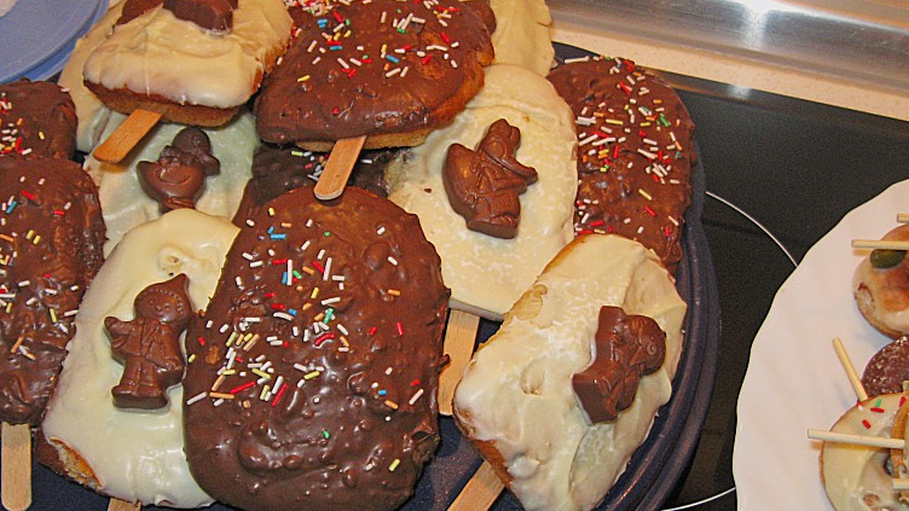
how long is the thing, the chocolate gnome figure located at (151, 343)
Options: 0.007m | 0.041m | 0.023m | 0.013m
0.041m
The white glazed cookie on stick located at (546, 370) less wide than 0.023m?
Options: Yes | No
No
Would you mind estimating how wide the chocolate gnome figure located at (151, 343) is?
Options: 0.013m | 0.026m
0.026m
